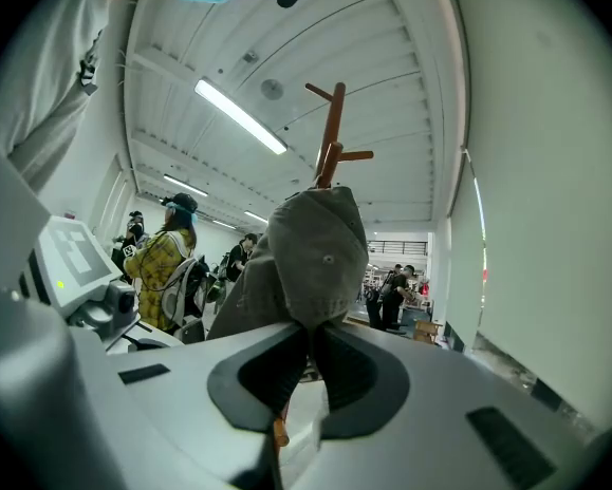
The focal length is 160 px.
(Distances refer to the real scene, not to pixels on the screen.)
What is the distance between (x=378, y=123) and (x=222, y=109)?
1.644 m

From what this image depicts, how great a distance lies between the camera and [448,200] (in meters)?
1.856

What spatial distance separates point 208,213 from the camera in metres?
4.305

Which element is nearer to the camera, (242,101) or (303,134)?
(242,101)

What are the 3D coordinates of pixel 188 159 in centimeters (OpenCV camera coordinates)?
(-238.7, -170.5, 258.9)

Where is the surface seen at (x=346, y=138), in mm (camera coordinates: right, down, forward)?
(503, -1356, 1767)

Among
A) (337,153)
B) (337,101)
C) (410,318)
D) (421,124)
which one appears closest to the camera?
(337,153)

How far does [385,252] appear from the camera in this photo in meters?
4.037

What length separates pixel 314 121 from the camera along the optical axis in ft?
5.267

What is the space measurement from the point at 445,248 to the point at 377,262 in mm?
1943

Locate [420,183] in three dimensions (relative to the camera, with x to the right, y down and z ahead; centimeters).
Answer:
(186.0, -101.1, 215.6)

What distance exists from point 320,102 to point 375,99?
0.564 meters

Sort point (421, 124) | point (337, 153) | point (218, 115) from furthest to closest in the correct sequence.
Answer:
point (218, 115) → point (421, 124) → point (337, 153)

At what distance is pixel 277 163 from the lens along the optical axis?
8.324ft

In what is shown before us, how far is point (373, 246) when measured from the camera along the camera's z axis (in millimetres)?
4220

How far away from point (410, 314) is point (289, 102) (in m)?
3.555

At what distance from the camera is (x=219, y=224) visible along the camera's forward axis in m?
4.565

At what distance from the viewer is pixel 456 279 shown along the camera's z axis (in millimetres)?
1642

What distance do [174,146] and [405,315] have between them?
17.223ft

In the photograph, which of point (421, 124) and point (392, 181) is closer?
point (421, 124)

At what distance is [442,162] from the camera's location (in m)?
1.399

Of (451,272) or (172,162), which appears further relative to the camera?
(172,162)

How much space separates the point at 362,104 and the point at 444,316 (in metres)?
3.251
